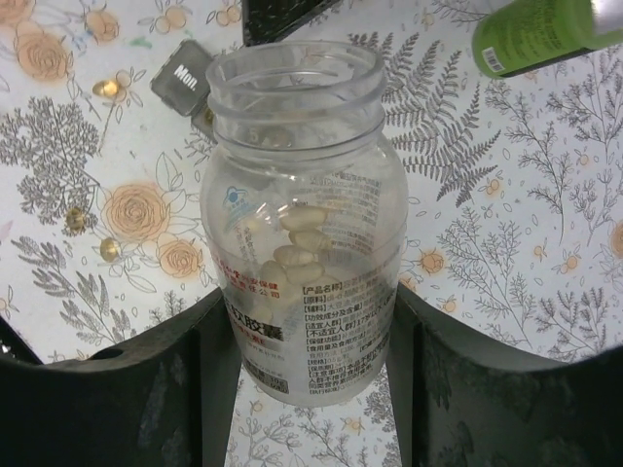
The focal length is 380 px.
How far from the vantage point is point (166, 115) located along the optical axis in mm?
249

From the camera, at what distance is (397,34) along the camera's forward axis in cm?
27.7

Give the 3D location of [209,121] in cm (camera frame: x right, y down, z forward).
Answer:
(-6.9, -7.6, 24.8)

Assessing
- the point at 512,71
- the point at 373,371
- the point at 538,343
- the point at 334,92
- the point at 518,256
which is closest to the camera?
the point at 334,92

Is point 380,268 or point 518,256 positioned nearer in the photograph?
point 380,268

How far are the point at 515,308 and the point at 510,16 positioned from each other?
0.785ft

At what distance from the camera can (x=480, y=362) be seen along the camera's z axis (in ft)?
0.220

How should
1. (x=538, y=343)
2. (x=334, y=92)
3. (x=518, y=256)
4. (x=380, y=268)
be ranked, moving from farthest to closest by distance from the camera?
(x=538, y=343) > (x=518, y=256) > (x=380, y=268) > (x=334, y=92)

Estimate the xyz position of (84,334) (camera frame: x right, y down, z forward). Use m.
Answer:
(-0.159, 0.067, 0.260)

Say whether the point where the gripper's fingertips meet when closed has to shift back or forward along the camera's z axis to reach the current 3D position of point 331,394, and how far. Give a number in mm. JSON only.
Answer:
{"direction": "back", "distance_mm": 41}

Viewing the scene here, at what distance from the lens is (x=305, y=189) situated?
0.079 metres

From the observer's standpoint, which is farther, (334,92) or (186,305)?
(186,305)

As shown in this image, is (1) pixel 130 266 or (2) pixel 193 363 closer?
(2) pixel 193 363

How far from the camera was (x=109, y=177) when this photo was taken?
24.8 cm

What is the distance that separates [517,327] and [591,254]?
10.0cm

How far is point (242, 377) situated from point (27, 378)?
0.890 feet

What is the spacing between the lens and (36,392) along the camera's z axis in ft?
0.139

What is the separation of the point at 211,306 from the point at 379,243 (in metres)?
0.052

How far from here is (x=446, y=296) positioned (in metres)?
0.326

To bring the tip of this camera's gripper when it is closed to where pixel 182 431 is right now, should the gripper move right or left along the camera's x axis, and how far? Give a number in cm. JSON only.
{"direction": "left", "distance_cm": 2.6}

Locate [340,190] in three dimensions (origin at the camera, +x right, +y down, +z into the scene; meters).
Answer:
(0.005, -0.010, 0.080)

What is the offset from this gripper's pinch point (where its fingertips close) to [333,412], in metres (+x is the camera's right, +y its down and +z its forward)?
(0.017, 0.127, 0.169)

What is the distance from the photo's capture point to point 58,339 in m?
0.257

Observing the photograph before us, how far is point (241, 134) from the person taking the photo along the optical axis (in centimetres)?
7.7

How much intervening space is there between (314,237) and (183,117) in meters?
0.207

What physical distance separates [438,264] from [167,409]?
28.1cm

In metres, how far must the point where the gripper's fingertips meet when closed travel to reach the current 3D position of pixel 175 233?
0.151
